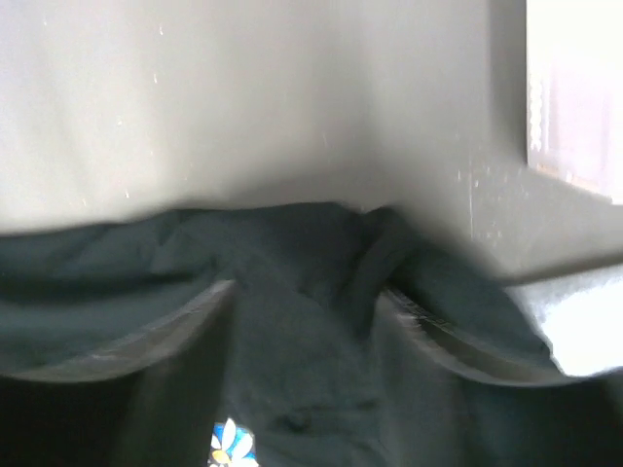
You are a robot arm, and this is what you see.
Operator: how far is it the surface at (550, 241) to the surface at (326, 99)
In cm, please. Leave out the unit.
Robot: 15
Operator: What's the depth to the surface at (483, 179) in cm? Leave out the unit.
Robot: 21
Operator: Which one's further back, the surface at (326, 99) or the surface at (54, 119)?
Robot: surface at (54, 119)
